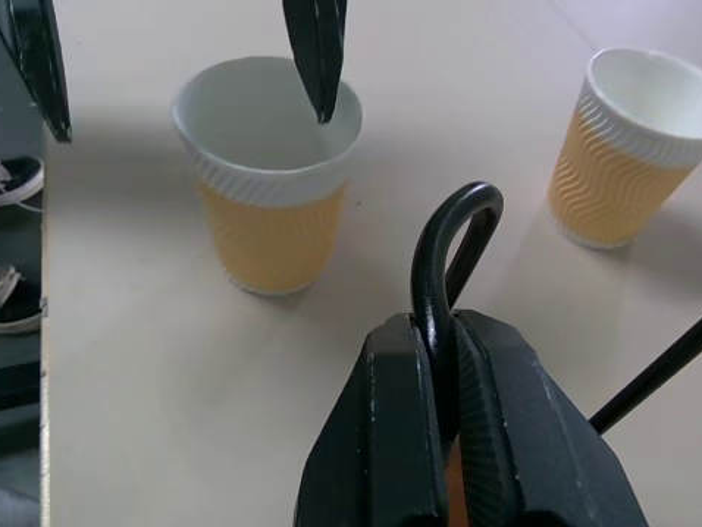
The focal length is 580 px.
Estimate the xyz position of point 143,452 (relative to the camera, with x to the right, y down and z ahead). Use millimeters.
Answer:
(-80, 74, 225)

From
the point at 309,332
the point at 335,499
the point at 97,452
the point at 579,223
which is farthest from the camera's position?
the point at 579,223

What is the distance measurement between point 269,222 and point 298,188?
0.072ft

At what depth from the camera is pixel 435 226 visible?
0.337ft

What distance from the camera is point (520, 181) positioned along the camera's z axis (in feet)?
1.143

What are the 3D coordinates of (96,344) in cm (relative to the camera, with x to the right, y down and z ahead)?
(-10.9, 3.5, 25.1)

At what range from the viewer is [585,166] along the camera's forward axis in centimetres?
28.9

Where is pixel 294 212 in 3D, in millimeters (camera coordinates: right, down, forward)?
(-22, -20, 225)

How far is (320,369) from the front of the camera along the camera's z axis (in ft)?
0.839

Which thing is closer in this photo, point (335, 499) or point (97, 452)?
point (335, 499)

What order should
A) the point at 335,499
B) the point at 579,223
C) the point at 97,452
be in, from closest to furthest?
the point at 335,499 → the point at 97,452 → the point at 579,223

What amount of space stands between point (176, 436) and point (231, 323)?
0.056 meters

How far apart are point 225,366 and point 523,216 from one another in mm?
187

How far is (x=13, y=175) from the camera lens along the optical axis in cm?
128.2

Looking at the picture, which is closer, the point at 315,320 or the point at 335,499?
the point at 335,499

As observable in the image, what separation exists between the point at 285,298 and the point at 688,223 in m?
0.247

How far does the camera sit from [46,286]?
0.266 m

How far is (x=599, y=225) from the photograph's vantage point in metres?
0.308

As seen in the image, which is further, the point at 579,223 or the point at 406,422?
the point at 579,223

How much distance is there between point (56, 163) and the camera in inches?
12.42

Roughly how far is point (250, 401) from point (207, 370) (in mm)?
24

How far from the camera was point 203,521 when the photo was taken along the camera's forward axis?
211 millimetres

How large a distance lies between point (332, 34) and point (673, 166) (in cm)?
18.5
